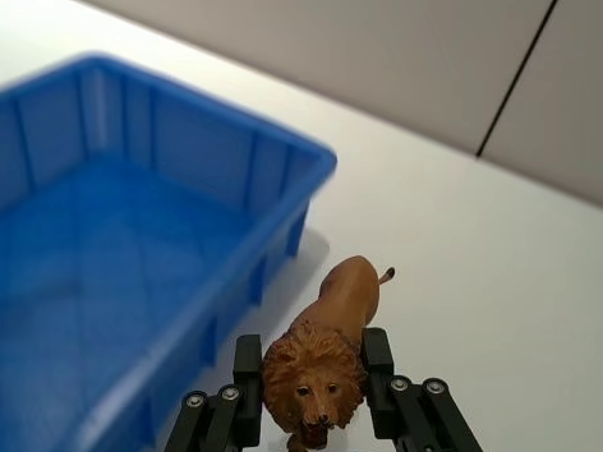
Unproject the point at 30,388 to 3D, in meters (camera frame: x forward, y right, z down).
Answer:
(0.224, -0.122, 0.073)

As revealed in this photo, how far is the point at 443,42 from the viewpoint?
0.432 metres

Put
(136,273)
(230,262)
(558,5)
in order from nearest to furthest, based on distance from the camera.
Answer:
(230,262) → (136,273) → (558,5)

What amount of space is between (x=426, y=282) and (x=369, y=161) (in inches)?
5.32

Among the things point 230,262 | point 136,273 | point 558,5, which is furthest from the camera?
point 558,5

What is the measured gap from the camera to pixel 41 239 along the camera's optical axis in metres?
0.290

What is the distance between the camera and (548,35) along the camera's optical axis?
15.62 inches

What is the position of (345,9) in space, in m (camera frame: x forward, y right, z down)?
(0.450, 0.040, -0.195)

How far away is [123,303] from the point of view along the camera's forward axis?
270 mm

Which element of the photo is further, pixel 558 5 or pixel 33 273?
pixel 558 5

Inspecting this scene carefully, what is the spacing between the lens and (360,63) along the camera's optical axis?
1.549ft

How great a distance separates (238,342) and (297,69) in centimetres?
38.9

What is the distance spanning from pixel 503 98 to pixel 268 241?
303 mm

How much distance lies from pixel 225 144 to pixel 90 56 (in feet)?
0.347

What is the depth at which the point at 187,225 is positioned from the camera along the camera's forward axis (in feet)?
1.059

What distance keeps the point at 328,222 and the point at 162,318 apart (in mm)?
138

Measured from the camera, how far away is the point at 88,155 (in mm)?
346

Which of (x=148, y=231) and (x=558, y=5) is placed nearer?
(x=148, y=231)

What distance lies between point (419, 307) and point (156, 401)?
0.173 m

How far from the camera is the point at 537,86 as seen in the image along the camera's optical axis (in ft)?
1.380

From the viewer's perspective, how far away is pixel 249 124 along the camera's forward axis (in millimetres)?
295

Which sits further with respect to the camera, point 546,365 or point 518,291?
point 518,291

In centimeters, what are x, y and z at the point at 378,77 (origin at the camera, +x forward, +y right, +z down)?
(47.2, 7.3, -14.0)
